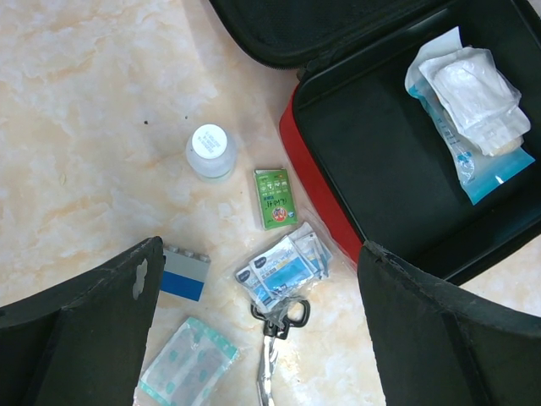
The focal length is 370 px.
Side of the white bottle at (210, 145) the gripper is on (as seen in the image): right
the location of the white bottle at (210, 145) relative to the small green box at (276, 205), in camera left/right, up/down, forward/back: 5.8 cm to the left, 4.8 cm up and 8.2 cm back
